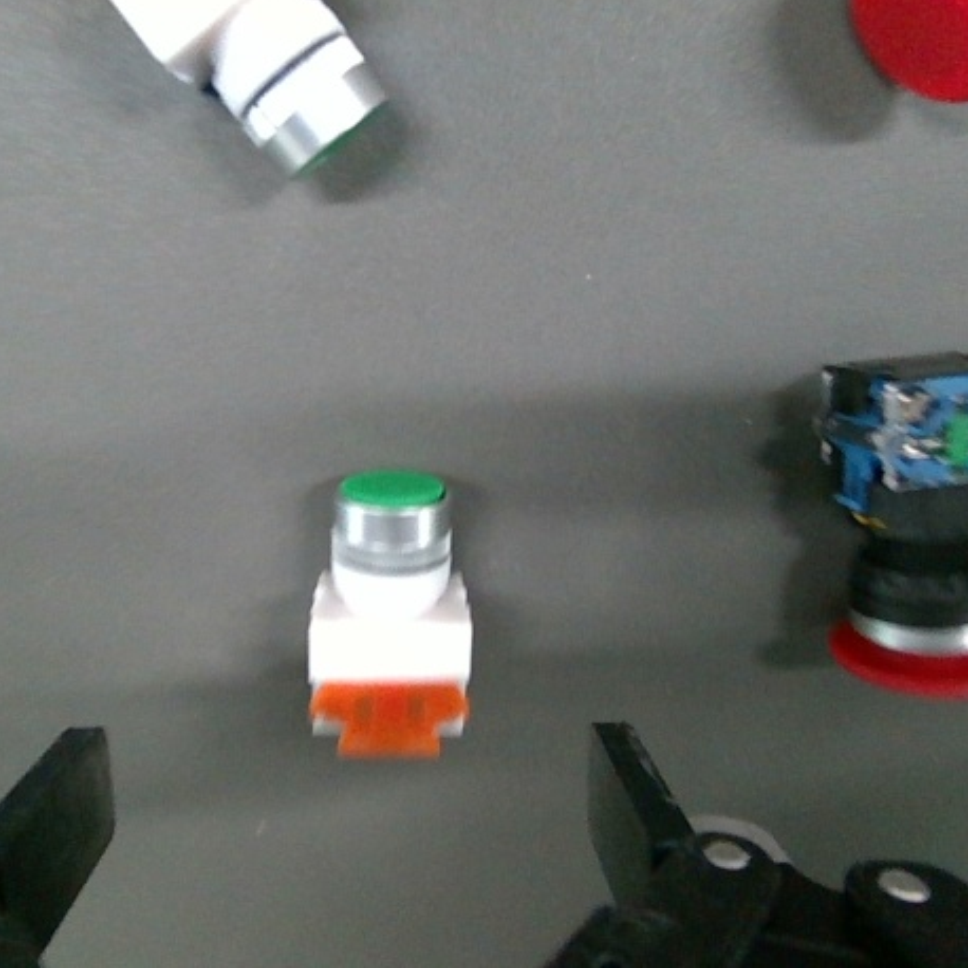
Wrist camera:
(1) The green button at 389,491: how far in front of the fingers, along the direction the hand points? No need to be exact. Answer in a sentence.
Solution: The approach-axis offset between the TCP and the green button at 389,491 is 3 centimeters.
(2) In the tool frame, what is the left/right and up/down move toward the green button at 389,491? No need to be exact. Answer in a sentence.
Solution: The gripper should go 1 centimeter to the right and 6 centimeters up.
